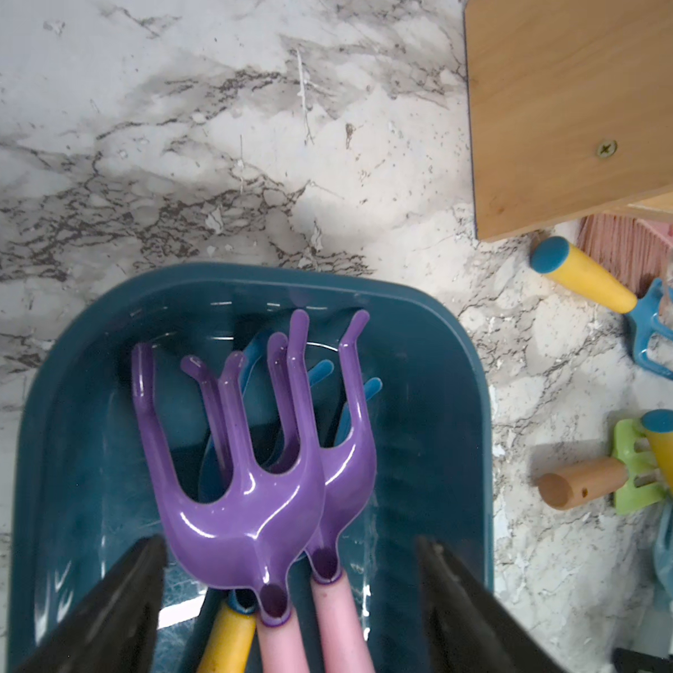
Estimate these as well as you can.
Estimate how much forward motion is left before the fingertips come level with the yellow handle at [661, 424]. Looks like 17.4 cm.
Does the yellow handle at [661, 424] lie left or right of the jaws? Right, no doubt.
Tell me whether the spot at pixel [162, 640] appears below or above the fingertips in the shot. The spot at pixel [162, 640] appears below the fingertips in the shot.
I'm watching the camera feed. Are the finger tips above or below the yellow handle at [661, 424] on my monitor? The finger tips appear below the yellow handle at [661, 424] in the photo.
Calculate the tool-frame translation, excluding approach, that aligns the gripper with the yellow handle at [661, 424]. The gripper should go 29.4 cm right and 9.8 cm down.
